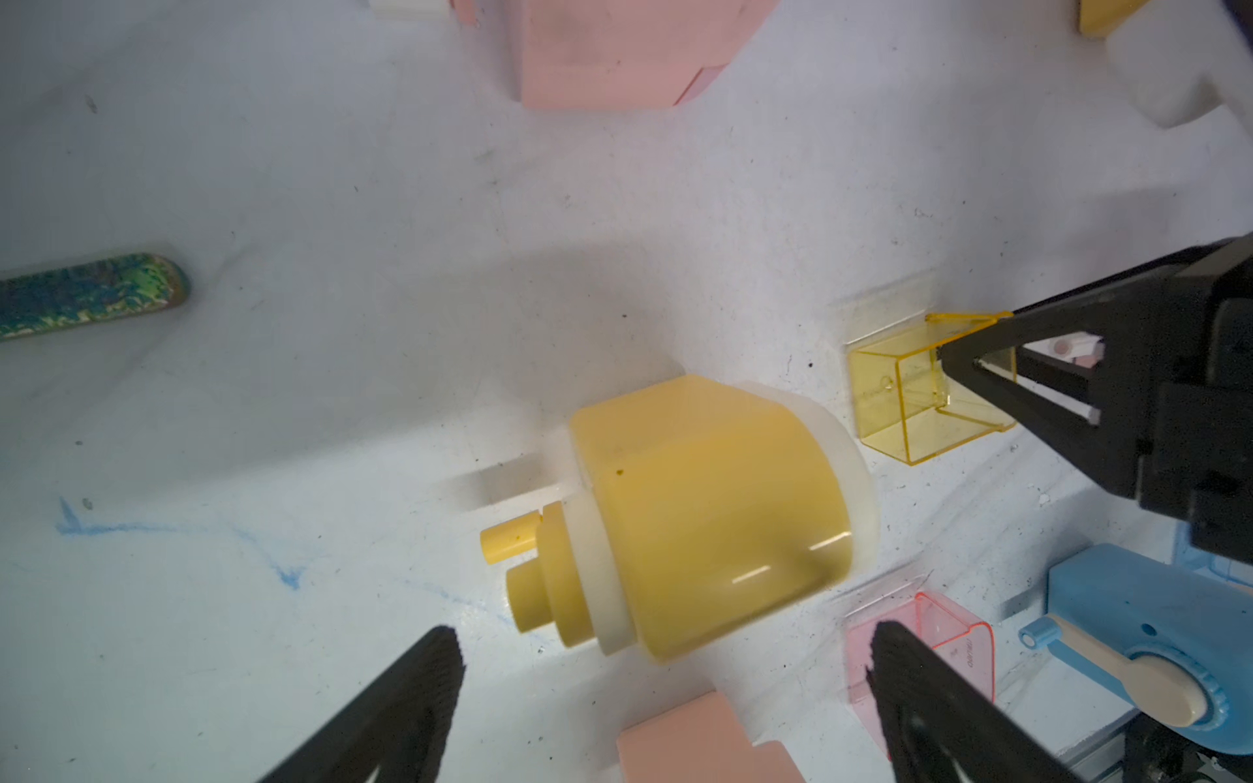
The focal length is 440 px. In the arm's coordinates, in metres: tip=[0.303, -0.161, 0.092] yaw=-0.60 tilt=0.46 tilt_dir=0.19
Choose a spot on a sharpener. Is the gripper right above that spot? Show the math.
Sharpener: pixel (712, 522)
Where the gripper would land: (641, 640)
Gap right in the image ~ 0.013 m
Gap up in the image ~ 0.026 m
Image right, in the arm's axes = (cos(yaw), sin(yaw)) = (cos(-0.60), sin(-0.60)) = (0.825, -0.565)
Image up, in the arm's axes = (-sin(yaw), cos(yaw)) = (0.565, 0.825)
Move = gap right * image right + gap up * image up = 0.013 * (0.825, -0.565) + 0.026 * (0.565, 0.825) = (0.025, 0.014) m
New position = tip + move = (0.303, -0.161) + (0.025, 0.014) = (0.328, -0.147) m
Length of the move = sqrt(0.025**2 + 0.014**2) = 0.029 m
Lined up (within 0.02 m)? 0.029 >= 0.02, so no
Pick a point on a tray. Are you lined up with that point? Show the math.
Tray: pixel (909, 400)
Where the gripper would land: (641, 640)
Gap right in the image ~ 0.152 m
Gap up in the image ~ 0.030 m
Image right, in the arm's axes = (cos(yaw), sin(yaw)) = (cos(-0.60), sin(-0.60)) = (0.825, -0.565)
Image up, in the arm's axes = (-sin(yaw), cos(yaw)) = (0.565, 0.825)
Move = gap right * image right + gap up * image up = 0.152 * (0.825, -0.565) + 0.030 * (0.565, 0.825) = (0.142, -0.061) m
New position = tip + move = (0.303, -0.161) + (0.142, -0.061) = (0.445, -0.222) m
Length of the move = sqrt(0.142**2 + (-0.061)**2) = 0.155 m
Lined up (within 0.02 m)? 0.155 >= 0.02, so no
